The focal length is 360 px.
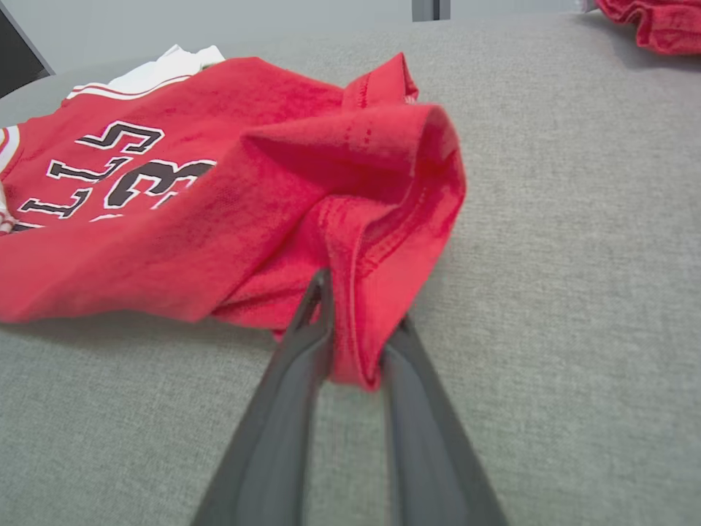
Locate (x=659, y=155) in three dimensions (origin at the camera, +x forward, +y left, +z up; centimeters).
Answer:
(16.8, -15.2, 5.3)

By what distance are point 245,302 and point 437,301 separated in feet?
0.248

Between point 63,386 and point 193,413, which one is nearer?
point 193,413

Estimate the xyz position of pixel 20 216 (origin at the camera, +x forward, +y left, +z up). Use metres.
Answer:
(0.228, 0.217, 0.030)

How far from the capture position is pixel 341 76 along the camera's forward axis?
279 mm

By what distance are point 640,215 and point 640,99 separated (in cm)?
9.6

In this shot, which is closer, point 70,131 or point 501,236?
point 501,236

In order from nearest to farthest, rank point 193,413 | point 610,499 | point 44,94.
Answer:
point 610,499 → point 193,413 → point 44,94

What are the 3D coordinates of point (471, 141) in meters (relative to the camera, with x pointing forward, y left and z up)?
(0.197, -0.068, 0.068)

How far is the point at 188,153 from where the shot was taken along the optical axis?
0.225 metres

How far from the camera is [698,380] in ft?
0.366

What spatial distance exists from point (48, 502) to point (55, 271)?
9.1 cm

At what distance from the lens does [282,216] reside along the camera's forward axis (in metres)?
0.123

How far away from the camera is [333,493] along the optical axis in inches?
4.52

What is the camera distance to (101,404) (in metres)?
0.152

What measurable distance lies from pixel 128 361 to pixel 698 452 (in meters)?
0.215

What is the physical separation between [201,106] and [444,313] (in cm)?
21.4

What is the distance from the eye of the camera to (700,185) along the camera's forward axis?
0.502 ft

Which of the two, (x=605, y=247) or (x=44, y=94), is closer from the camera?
(x=605, y=247)

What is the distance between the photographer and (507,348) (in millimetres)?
130

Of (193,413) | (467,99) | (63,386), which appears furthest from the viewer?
(467,99)

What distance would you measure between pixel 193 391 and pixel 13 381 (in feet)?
0.343

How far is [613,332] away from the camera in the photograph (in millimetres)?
125
